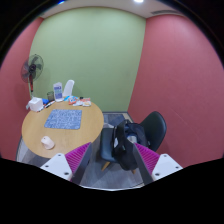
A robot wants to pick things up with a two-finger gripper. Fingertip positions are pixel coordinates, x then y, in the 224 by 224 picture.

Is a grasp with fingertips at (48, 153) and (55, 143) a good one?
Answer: No

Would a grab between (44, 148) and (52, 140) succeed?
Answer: Yes

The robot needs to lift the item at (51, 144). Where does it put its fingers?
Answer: [[43, 147], [51, 139]]

